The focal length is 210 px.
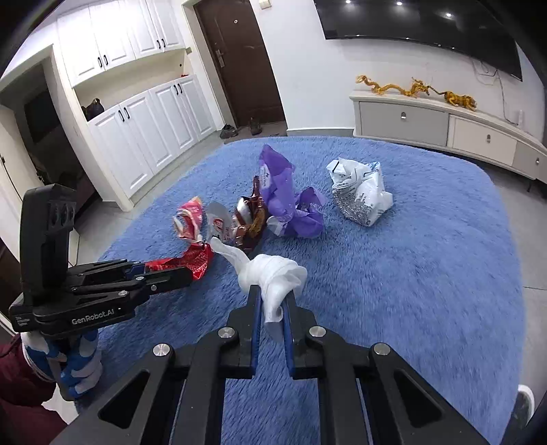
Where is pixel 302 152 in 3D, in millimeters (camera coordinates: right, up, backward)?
(58, 152, -348)

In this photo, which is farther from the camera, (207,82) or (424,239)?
(207,82)

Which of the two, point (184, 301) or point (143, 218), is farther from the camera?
point (143, 218)

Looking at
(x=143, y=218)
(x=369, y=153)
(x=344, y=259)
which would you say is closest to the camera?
(x=344, y=259)

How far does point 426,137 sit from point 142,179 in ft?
7.52

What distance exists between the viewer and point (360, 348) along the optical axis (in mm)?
70

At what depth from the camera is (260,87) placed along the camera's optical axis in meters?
1.92

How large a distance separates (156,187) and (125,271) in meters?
1.99

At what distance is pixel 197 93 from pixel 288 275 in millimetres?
2650

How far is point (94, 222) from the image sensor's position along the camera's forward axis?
6.064ft

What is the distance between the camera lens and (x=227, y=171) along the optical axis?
37.1 cm

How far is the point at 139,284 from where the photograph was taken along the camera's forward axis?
0.430ft

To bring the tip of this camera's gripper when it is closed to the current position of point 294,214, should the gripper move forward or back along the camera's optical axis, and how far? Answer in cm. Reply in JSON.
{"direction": "forward", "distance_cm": 4.8}

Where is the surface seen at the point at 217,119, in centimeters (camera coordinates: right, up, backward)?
(-65.3, 145.7, -225.3)

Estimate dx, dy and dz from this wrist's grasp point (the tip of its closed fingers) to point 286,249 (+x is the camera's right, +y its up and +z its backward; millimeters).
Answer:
(15, 25, -74)

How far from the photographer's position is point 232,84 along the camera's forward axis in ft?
6.57

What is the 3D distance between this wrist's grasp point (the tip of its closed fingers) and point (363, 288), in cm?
7.8

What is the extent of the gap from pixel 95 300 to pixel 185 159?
232.0 cm

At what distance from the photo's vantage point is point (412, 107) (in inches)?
32.92

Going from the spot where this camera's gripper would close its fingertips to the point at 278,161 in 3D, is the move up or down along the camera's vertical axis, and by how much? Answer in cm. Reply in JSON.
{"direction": "up", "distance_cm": 10.1}

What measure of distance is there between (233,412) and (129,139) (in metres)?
2.07

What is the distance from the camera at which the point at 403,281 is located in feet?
0.48

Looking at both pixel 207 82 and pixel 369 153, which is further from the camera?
pixel 207 82

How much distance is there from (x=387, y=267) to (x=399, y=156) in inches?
8.55

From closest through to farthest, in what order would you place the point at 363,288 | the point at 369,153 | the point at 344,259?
1. the point at 363,288
2. the point at 344,259
3. the point at 369,153

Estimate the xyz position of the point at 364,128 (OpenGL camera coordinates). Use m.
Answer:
(0.593, 0.683, -1.090)

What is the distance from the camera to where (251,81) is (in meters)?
1.90
